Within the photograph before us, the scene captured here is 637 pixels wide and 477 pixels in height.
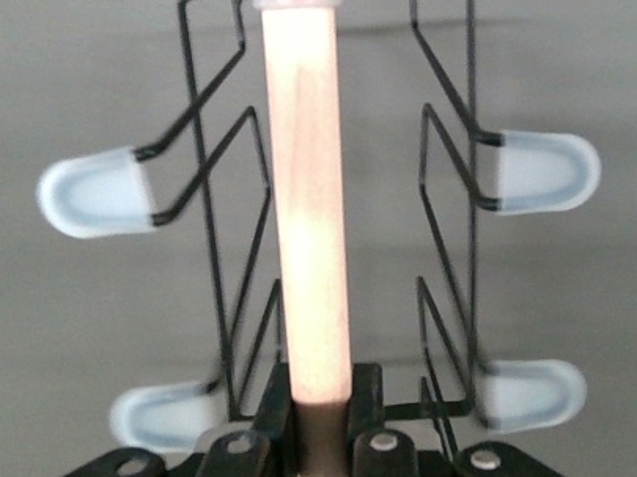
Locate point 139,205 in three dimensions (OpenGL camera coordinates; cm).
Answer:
(-4.2, 0.8, -14.9)

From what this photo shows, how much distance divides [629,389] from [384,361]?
0.187 meters

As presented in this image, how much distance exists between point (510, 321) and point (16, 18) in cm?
39.2

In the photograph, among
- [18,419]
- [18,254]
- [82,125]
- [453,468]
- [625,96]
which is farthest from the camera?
[18,419]

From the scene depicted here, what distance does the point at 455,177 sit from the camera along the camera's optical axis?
1.330 feet

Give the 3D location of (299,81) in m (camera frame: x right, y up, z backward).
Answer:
(-0.004, 0.030, -0.117)

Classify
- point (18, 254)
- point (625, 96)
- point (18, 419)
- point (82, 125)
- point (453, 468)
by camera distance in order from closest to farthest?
1. point (453, 468)
2. point (625, 96)
3. point (82, 125)
4. point (18, 254)
5. point (18, 419)

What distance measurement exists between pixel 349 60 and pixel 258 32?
0.198 ft

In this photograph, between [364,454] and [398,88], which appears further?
[398,88]

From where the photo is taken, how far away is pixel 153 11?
1.261ft

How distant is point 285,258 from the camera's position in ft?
0.432

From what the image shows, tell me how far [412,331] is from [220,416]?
301mm

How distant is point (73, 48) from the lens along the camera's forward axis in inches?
15.64

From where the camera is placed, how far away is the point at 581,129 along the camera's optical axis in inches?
15.16

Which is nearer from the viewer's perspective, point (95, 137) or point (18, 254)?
point (95, 137)

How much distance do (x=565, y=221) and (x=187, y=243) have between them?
264mm

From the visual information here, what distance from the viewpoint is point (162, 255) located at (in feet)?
1.462

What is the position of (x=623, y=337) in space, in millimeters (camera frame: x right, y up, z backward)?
(224, -73, -435)

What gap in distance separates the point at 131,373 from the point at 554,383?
1.292 feet

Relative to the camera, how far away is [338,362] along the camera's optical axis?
0.137 m

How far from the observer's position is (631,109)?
0.377 m

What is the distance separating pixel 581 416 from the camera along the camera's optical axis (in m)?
0.464

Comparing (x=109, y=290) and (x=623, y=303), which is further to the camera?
(x=109, y=290)
